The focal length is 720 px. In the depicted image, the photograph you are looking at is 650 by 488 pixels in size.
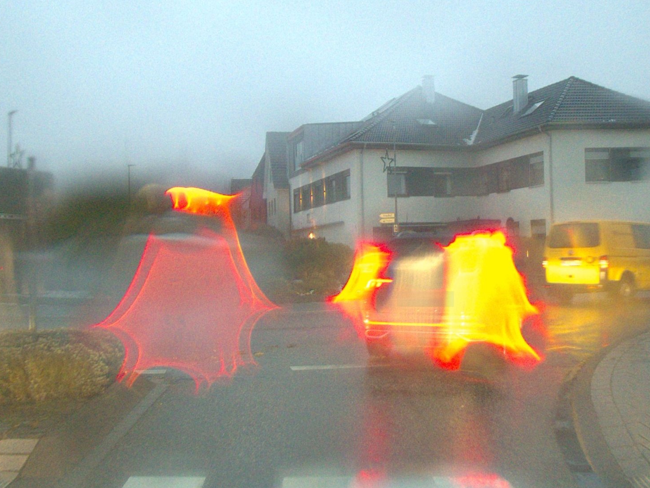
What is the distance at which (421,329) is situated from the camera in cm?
847

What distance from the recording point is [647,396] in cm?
661

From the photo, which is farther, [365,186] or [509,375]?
[365,186]

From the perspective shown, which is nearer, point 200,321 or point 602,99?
point 200,321

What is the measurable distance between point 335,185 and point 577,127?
16259 millimetres

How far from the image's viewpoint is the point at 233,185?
68.3 m

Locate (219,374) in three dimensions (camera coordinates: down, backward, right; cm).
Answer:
(144, -838, -122)

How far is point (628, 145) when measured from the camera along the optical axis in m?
37.2

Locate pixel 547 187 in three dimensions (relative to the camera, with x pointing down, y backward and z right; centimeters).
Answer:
(-280, -3737, 1161)

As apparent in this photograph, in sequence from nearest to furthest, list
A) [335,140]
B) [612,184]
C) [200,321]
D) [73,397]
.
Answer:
[73,397] → [200,321] → [612,184] → [335,140]

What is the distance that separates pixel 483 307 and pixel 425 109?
41.4 meters

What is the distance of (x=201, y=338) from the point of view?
11411 millimetres

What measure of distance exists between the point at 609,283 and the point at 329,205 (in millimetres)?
31472

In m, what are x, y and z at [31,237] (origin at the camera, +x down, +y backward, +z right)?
(-0.06, -7.33, -2.97)

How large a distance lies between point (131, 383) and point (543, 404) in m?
4.09

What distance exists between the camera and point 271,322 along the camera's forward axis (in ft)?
44.0

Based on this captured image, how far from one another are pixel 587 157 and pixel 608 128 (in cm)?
182

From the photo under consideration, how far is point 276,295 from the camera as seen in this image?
17750mm

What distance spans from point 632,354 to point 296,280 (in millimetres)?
11321

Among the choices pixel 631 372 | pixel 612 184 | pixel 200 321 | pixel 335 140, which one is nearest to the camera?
pixel 631 372

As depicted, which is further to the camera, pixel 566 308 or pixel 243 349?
pixel 566 308

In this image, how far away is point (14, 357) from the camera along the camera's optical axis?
252 inches

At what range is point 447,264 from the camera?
8518 mm
